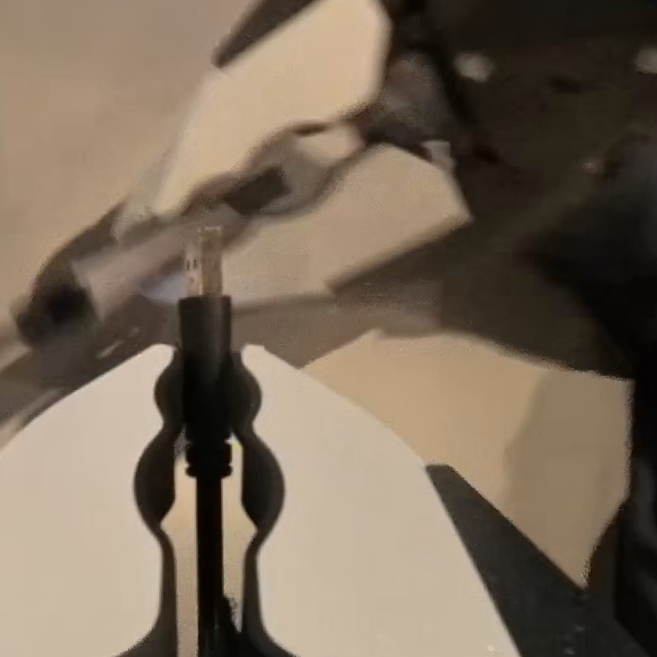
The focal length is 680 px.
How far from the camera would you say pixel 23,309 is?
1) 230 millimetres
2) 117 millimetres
1)
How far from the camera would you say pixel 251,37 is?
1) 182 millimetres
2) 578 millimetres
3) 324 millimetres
1)
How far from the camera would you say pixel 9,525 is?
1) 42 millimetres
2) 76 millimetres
2)
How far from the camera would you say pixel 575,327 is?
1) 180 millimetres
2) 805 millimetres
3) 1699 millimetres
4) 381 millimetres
4)
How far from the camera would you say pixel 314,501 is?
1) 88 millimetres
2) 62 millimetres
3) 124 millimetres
1)
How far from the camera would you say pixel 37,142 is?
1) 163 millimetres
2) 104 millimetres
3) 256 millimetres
3)
